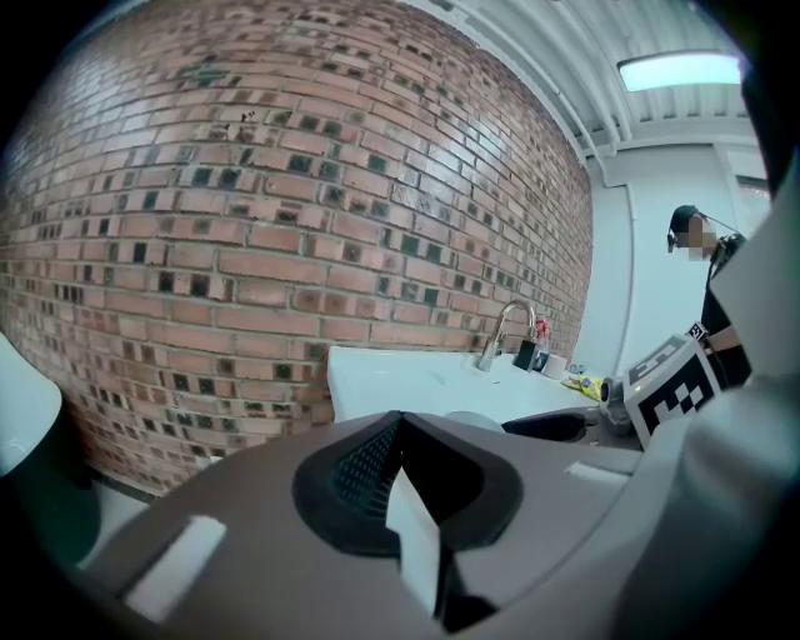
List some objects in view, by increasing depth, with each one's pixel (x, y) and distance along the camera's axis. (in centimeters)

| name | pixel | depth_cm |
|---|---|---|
| silver faucet | [486, 356] | 59.9 |
| white cup | [555, 365] | 67.1 |

